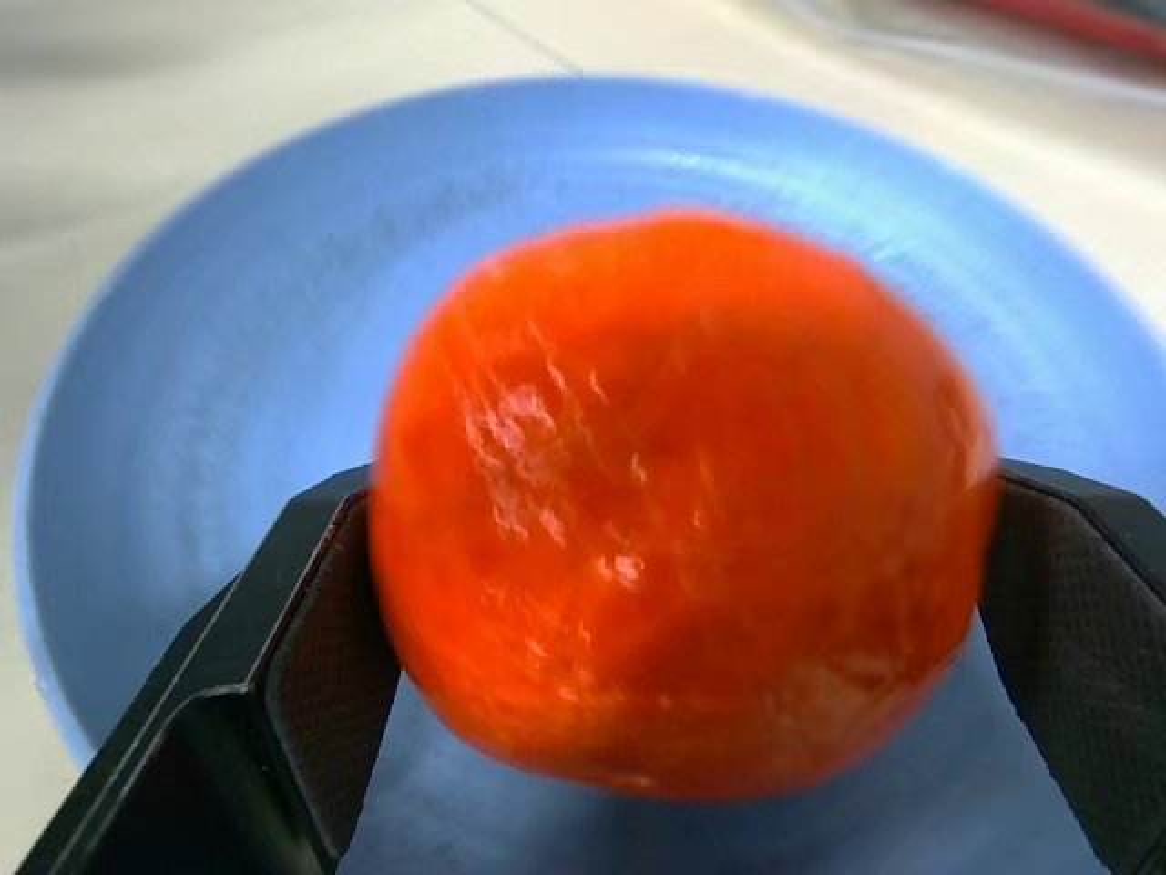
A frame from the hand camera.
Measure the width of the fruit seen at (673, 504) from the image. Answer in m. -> 0.062
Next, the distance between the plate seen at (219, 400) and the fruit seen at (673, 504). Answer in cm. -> 10.6
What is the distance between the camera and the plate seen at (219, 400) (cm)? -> 13.5
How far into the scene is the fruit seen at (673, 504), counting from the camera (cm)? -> 6.3
